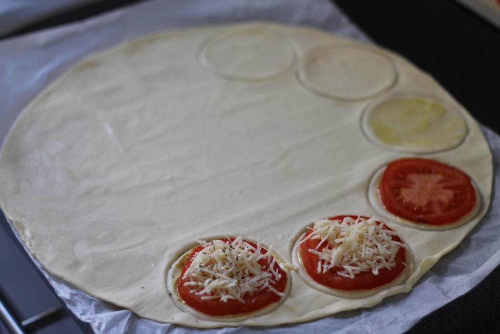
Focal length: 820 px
How long is the tomato slice located at (231, 303), measured along its longest visible side?
a: 3.2cm
b: 6.6cm
c: 13.9cm
d: 1.5cm

b

Please, the length of the circular imprint in dough located at (222, 318)?
a: 16.3cm
b: 3.7cm
c: 7.8cm
d: 34.3cm

c

Work out whether the circle outline pressed in dough located at (406, 148) or the cheese-topped tomato tart located at (231, 279) is the more distant one.
a: the circle outline pressed in dough
b: the cheese-topped tomato tart

a

I'd like to know the distance between the circular imprint in dough located at (222, 318) and the tomato slice located at (231, 303).

1.1cm

